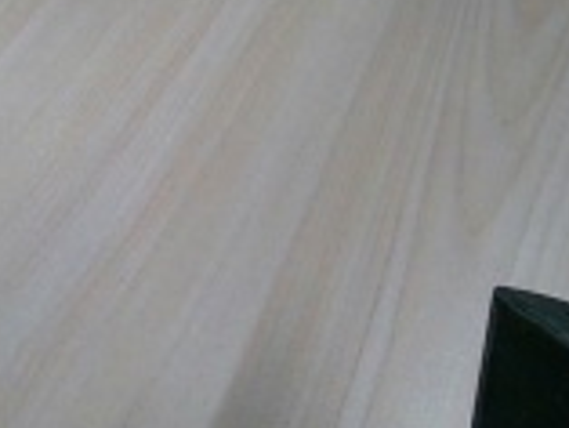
(1) What is the depth separation between the surface at (164, 371) and the surface at (371, 237), the farther of the two? Give it in millimetres.
Solution: 33
(2) How far is the surface at (30, 9) beyond the surface at (154, 368) as seen from the camera? Give it in millimetres.
Solution: 47
(3) What's the z-distance of the surface at (476, 27) from the camera? Give it in millimetres.
Solution: 237
(4) How far off is the surface at (317, 175) from the surface at (154, 368)? Give it in millimetres.
Solution: 64
(5) Is the camera more than 400 mm away from the surface at (317, 175)? (yes/no)
Solution: No.
(6) How distant is the surface at (164, 371) from the surface at (476, 27)? Give it in millimetres.
Solution: 142
(7) Where along the depth axis is the surface at (121, 270), counting from the camera? Give it in millimetres.
Solution: 160
(8) Straight-line distance, the surface at (371, 237) to the surface at (121, 270)? Give it in millimetres.
Solution: 57
